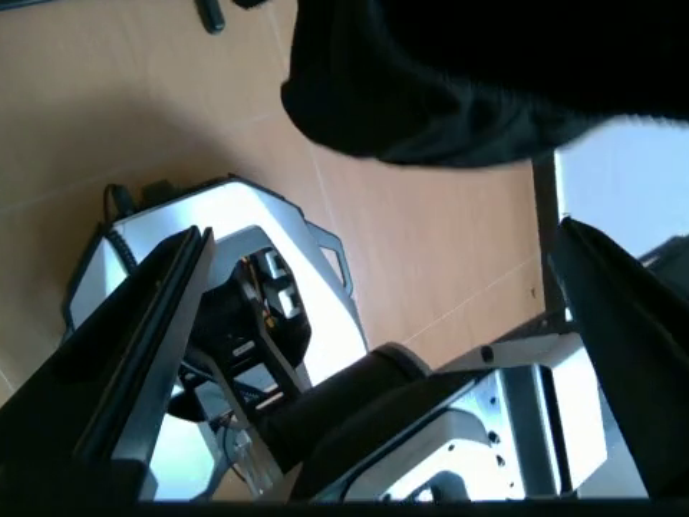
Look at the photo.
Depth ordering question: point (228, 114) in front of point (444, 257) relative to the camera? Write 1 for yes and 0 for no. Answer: 1
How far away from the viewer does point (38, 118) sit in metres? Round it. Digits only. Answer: 0.90
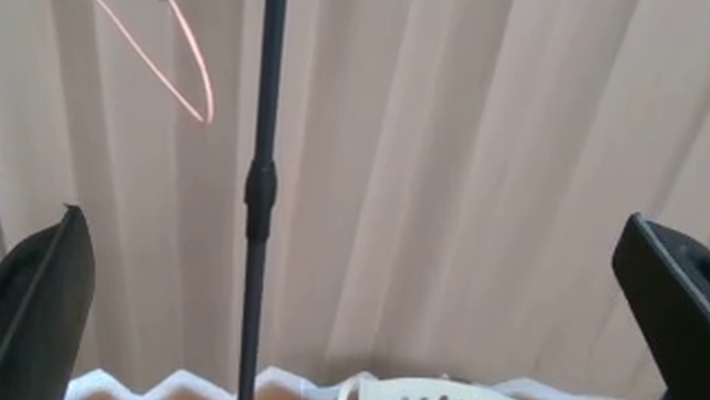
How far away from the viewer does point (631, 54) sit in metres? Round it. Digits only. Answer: 1.16
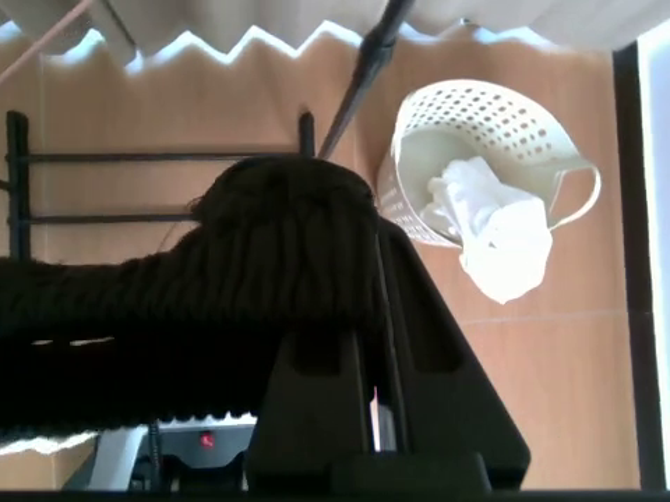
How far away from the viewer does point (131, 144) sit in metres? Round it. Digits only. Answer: 1.21
